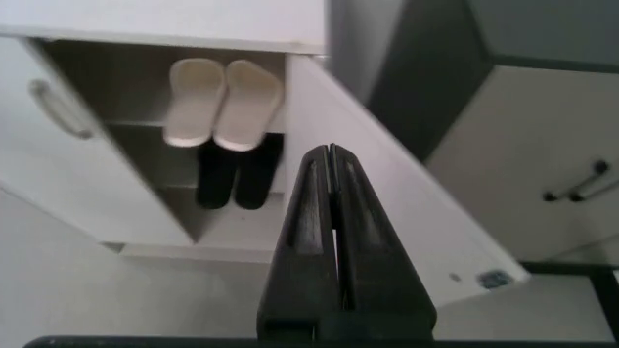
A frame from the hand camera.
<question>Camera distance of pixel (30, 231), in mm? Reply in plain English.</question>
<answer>The distance between the lens and pixel (30, 231) is 1068mm.</answer>
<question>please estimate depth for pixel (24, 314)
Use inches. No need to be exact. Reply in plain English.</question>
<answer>Pixel (24, 314) has a depth from the camera of 38in.</answer>
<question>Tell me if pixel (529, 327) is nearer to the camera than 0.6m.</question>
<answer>no</answer>
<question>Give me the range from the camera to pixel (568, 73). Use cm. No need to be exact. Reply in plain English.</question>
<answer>In camera coordinates, pixel (568, 73) has a depth of 34cm.</answer>
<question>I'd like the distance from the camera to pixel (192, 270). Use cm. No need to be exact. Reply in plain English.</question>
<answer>In camera coordinates, pixel (192, 270) has a depth of 103cm.</answer>
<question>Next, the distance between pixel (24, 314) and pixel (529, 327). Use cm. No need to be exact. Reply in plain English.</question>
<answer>Measured point to point, pixel (24, 314) and pixel (529, 327) are 156cm apart.</answer>
